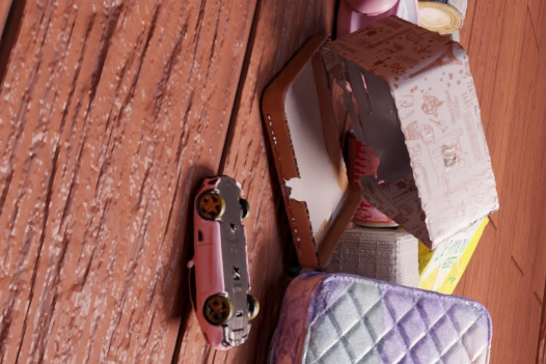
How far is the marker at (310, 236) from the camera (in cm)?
88.5
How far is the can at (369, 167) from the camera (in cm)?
97.4
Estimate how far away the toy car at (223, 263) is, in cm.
67.1
